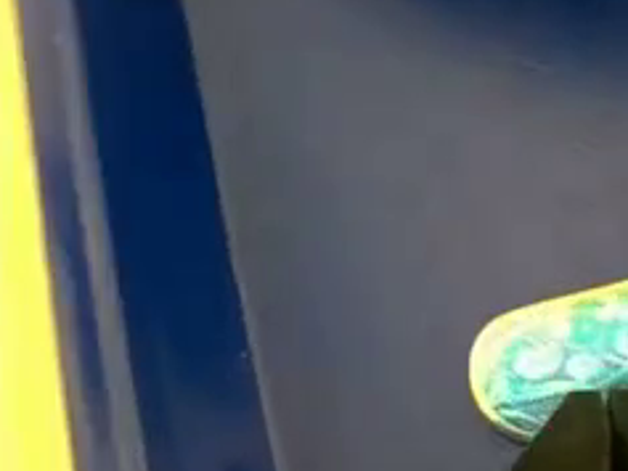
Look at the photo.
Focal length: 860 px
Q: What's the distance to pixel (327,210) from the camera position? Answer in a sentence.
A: Pixel (327,210) sits 0.144 m from the camera.
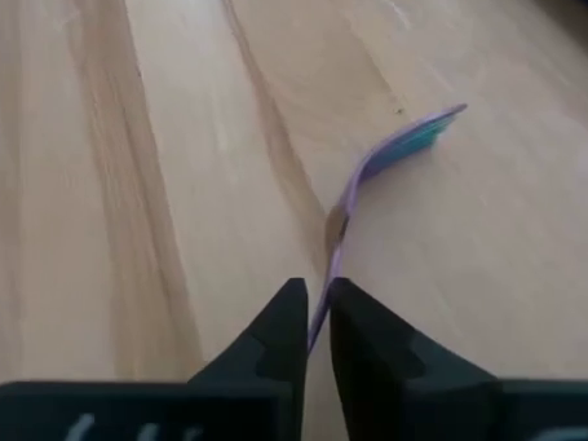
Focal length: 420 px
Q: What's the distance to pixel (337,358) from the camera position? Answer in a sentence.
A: Pixel (337,358) sits 0.088 m from the camera.
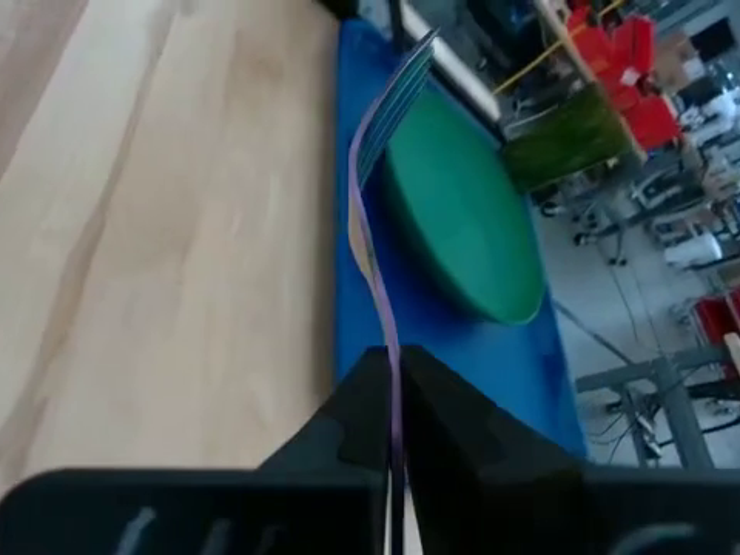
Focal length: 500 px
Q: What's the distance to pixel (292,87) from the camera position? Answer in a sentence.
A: Pixel (292,87) sits 0.399 m from the camera.
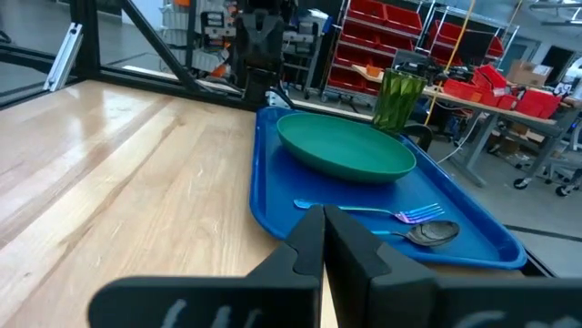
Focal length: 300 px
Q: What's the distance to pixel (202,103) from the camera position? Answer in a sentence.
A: Pixel (202,103) sits 0.637 m from the camera.
